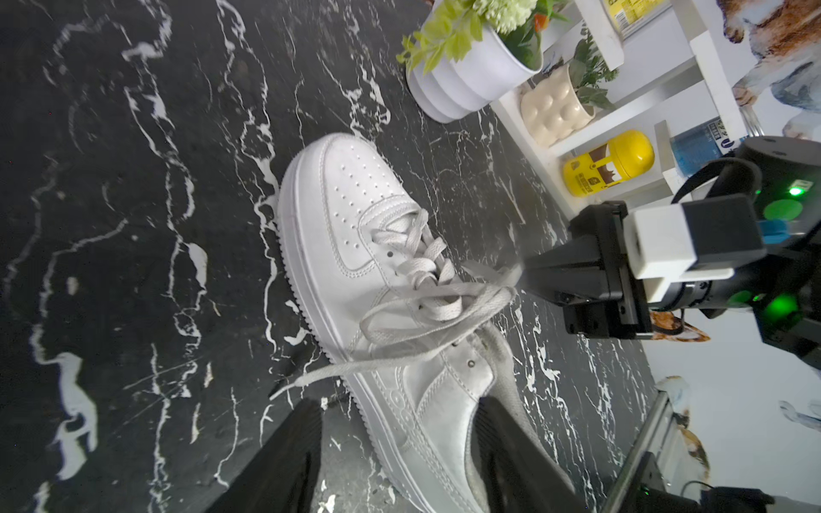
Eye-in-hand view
- Is the sneaker at <409, 339> less than 0.1 m away from the gripper tips or not?
- Yep
